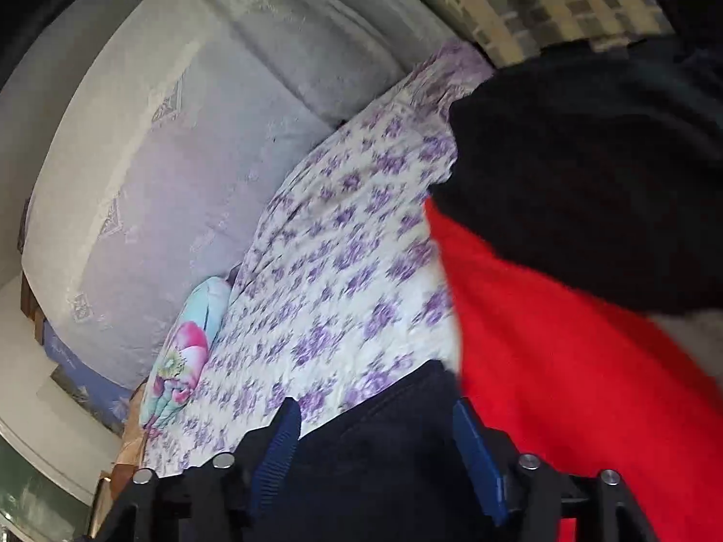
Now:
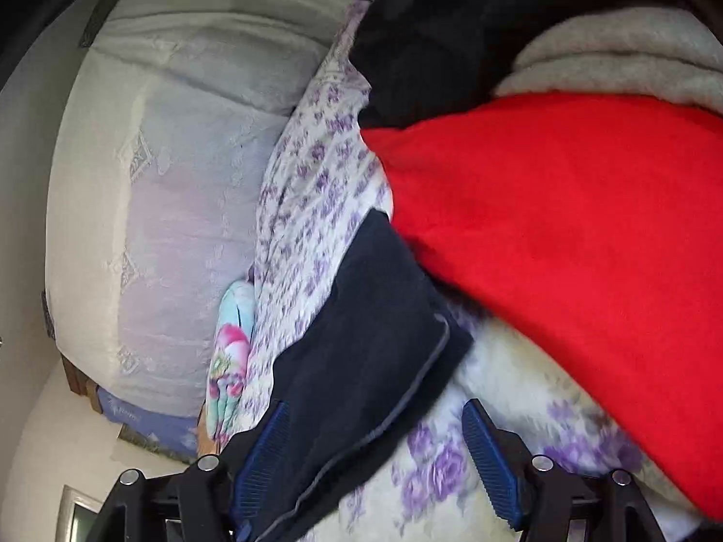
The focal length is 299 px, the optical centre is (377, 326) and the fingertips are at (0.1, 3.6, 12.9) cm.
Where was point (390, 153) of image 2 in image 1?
[472, 277]
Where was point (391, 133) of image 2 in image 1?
[479, 247]
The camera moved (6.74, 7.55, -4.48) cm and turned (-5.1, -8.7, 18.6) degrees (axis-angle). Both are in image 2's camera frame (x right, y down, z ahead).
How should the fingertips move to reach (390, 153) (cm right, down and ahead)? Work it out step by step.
In image 1: (472, 277)
Lens distortion: significant, but it mostly cancels in the depth
With the camera's turn undone = (472, 277) rotated by (5.1, 8.7, -18.6) degrees = (500, 208)
Disparity in x = 500 - 390 = 110 px
Pixels from centre = 500 - 377 = 123 px
Depth = (focal length · move right - pixels from centre · move ahead) / disparity = (299 · 6.74 - 123 · (-4.48)) / 110 = (2015.26 - (-551.04)) / 110 = 2566.3 / 110 = 23.3 cm
Right of the camera ≈ 1.1 cm
Down from the camera ≈ -15.3 cm
From the fingertips = (right, down, depth) - fingertips = (1.1, -15.3, 23.3) - (0.1, 3.6, 12.9) = (1.0, -18.9, 10.4) cm
Between the fingers? no
